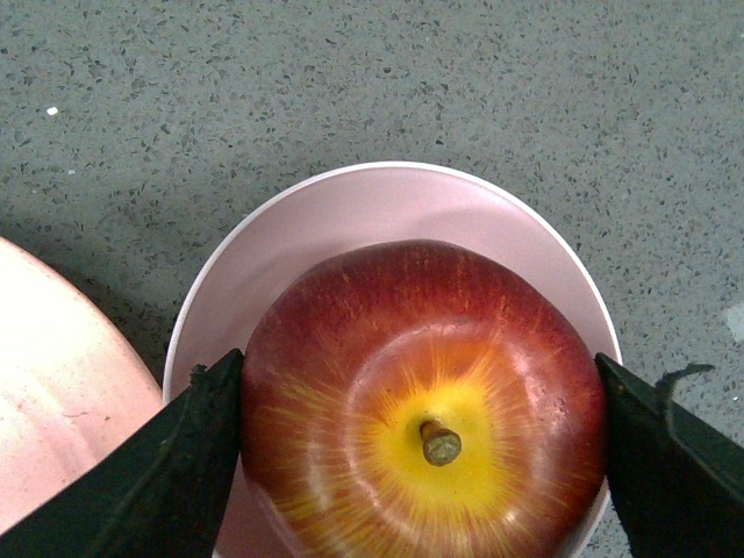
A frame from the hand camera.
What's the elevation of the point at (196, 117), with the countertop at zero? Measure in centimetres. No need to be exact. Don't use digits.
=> zero centimetres
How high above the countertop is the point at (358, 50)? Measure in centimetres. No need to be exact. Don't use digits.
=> zero centimetres
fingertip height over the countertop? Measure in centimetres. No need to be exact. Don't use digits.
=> six centimetres
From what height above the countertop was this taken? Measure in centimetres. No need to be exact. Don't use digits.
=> sixteen centimetres
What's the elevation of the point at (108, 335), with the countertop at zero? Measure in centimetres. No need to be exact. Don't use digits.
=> three centimetres
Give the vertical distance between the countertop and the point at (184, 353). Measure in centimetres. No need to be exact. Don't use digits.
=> four centimetres
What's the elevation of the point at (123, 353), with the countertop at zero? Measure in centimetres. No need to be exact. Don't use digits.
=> three centimetres
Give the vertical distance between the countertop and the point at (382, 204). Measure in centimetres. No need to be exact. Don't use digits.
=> three centimetres
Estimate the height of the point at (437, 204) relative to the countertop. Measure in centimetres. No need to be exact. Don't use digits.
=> four centimetres
